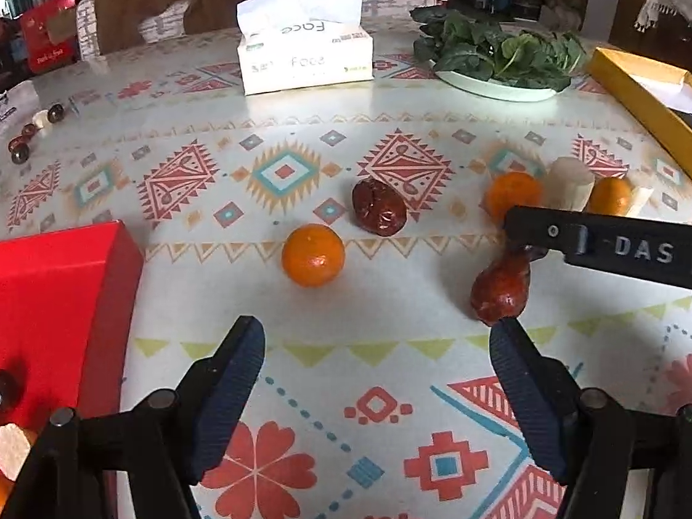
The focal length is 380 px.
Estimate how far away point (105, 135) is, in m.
0.322
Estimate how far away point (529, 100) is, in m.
0.366
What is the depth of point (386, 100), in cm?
35.7
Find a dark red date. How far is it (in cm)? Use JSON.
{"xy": [378, 204], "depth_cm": 21.8}
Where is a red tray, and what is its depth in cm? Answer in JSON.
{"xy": [66, 338], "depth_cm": 16.2}
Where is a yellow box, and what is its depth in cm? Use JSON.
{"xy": [617, 71], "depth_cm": 38.6}
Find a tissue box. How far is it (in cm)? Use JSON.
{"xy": [309, 53], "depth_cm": 34.3}
